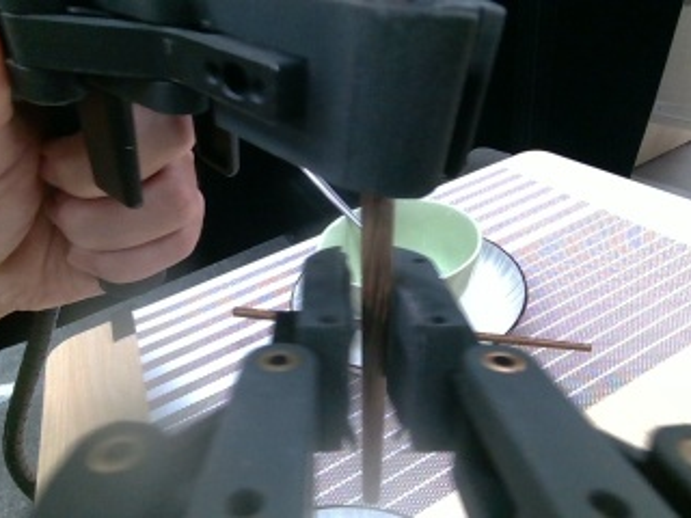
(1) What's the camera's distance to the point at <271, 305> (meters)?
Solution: Approximately 0.429 meters.
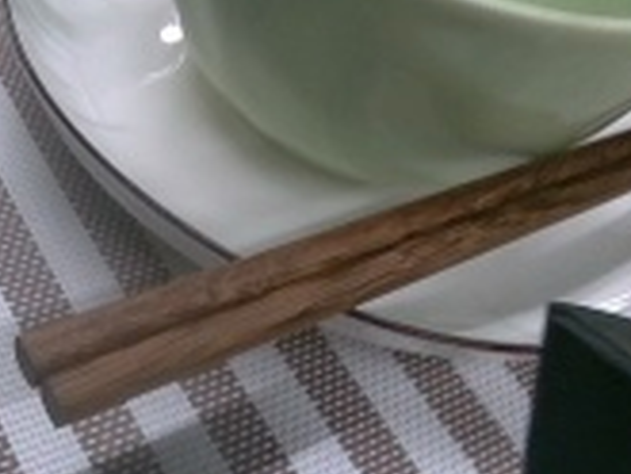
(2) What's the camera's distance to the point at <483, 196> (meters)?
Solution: Approximately 0.156 meters.
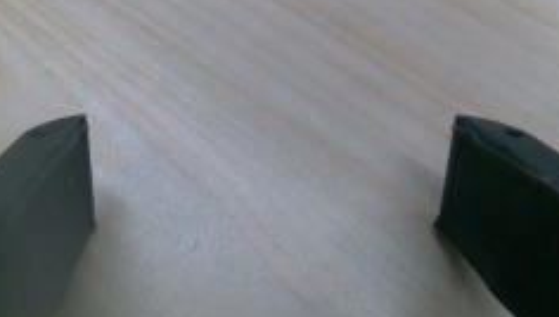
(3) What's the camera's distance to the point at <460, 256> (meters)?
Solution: Approximately 0.107 meters.
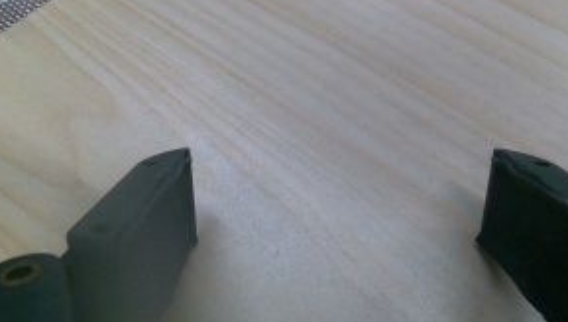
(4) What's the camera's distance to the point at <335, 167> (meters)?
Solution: Approximately 0.114 meters.
